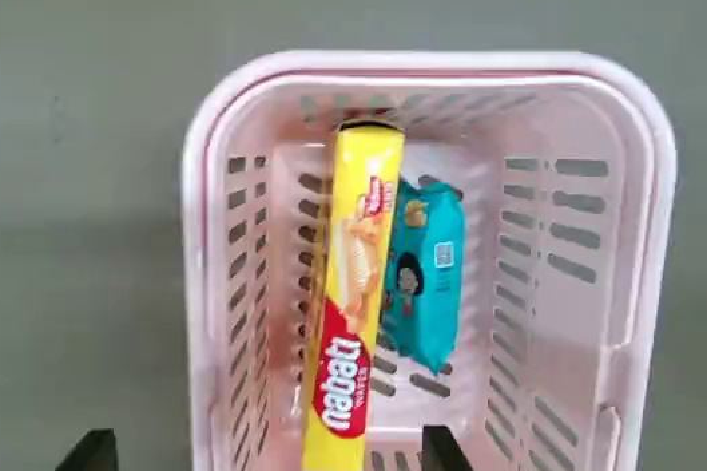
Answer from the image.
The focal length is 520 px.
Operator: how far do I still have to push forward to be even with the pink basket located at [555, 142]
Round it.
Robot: 12 centimetres.
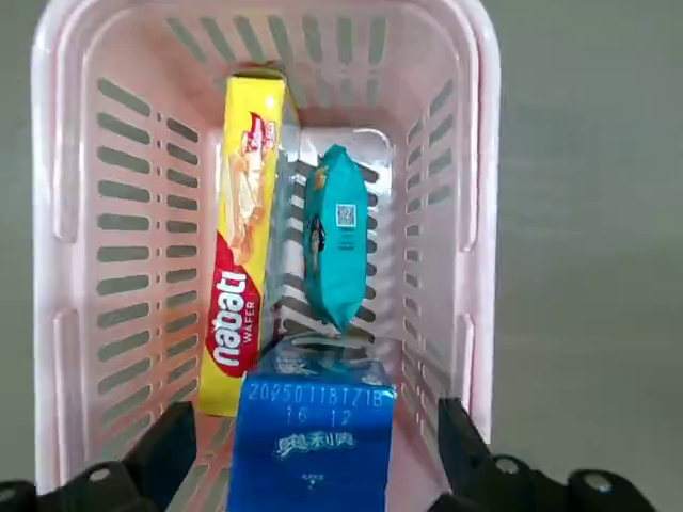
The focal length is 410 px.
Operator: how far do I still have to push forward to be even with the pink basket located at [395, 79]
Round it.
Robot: 11 centimetres.
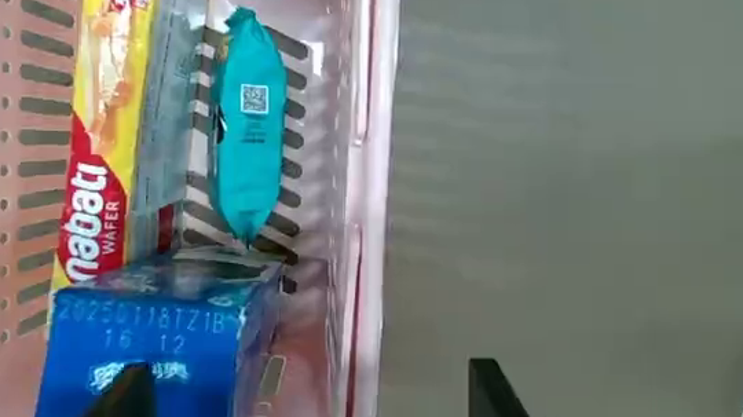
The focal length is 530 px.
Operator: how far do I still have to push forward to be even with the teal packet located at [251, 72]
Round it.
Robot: 14 centimetres.
